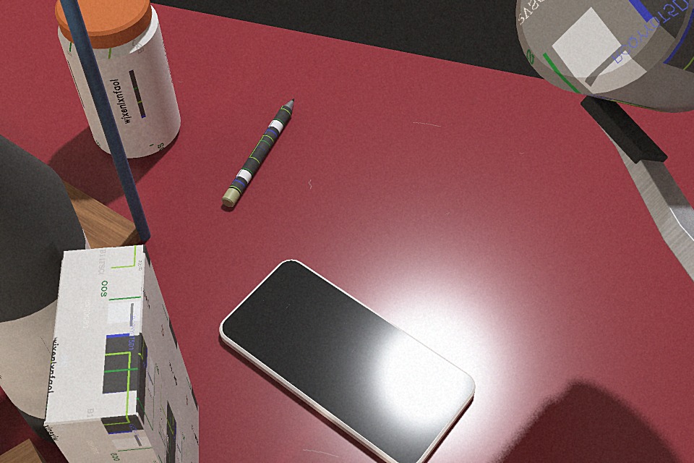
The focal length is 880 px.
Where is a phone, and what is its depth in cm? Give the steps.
Pixel: (349, 363)
Edge pixels: (253, 289), (446, 432)
Apparent span = sqrt((446 - 253)^2 + (432 - 289)^2) = 240 px
Real span: about 16.0 cm
Distance from the camera = focal length * real span / apparent span = 880 * 16.0 / 240 = 58.7 cm
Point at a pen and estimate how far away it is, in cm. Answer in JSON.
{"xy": [257, 155], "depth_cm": 66.7}
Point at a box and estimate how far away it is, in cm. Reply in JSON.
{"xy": [118, 364], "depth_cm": 37.3}
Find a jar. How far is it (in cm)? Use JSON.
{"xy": [126, 73], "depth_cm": 60.4}
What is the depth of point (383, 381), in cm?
55.6
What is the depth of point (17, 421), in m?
0.550
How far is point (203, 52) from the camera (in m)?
0.748
